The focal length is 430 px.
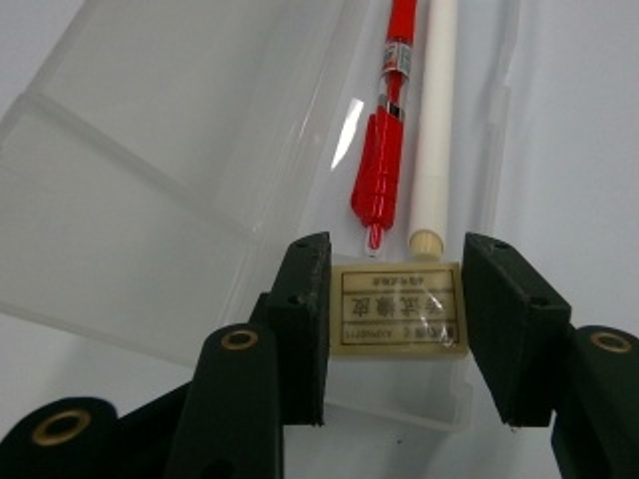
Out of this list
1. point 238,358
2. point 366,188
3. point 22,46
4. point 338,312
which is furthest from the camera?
point 22,46

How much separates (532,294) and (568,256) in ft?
0.274

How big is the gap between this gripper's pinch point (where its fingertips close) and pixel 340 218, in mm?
55

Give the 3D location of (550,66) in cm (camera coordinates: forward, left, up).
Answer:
(17.1, -9.6, 7.2)

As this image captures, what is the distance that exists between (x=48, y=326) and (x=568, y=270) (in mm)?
188

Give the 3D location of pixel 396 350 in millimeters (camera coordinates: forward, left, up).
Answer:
(96, -17, -25)

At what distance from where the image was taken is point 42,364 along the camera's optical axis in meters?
0.165

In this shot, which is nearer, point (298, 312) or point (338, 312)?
point (298, 312)

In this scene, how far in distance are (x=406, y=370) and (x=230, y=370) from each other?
0.086 meters

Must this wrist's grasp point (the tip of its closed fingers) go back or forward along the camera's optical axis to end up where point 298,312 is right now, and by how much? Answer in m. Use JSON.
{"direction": "back", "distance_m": 0.039}

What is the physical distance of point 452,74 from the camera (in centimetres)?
17.1

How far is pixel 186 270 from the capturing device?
16.8cm

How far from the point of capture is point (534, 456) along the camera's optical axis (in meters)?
0.118

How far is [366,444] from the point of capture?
0.424 feet

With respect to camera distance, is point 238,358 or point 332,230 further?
point 332,230

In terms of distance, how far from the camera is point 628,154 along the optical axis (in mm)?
148

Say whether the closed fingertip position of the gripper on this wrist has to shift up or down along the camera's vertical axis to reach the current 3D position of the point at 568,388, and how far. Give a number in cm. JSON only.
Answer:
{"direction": "down", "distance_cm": 1.7}

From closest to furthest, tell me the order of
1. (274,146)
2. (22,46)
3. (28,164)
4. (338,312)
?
(338,312) < (274,146) < (28,164) < (22,46)

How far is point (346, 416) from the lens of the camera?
0.134 metres

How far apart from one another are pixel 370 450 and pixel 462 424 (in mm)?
29

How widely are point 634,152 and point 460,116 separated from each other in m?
0.065

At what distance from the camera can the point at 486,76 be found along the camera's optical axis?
175 millimetres

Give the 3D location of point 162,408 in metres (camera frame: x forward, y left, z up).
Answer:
(0.067, 0.023, -0.025)

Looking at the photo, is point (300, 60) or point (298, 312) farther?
point (300, 60)

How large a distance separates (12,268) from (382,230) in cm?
15.1

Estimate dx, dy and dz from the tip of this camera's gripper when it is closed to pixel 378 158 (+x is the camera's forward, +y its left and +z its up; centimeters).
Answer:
(4.7, -0.1, 3.6)

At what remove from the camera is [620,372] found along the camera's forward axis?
0.057m
